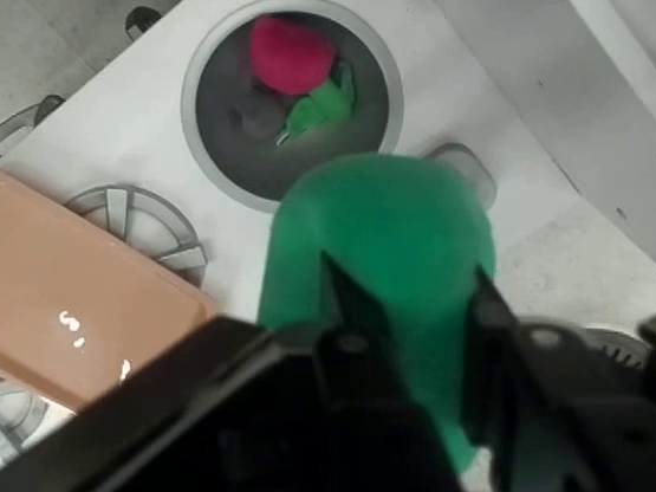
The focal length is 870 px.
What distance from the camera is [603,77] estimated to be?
11.01 inches

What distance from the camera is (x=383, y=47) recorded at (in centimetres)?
61.0

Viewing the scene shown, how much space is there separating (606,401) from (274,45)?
540 mm

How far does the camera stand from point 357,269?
0.155m

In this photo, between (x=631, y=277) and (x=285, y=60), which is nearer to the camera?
(x=285, y=60)

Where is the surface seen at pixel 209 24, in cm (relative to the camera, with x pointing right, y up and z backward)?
(-8.5, 15.9, -61.1)

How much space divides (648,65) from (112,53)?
0.902 metres

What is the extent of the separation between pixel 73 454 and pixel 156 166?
0.560m

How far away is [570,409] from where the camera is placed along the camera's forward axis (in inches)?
4.22

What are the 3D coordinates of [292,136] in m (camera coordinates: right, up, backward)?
(-0.028, 0.085, -0.669)

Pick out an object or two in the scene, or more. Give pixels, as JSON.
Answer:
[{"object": "green plush toy", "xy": [378, 215]}]

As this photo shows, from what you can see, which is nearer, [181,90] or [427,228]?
[427,228]

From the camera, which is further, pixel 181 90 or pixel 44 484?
pixel 181 90

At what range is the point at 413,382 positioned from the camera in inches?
5.45

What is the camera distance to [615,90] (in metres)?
0.276

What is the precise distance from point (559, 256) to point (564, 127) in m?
0.683

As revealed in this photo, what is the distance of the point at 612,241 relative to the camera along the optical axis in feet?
3.608

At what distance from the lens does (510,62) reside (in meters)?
0.457
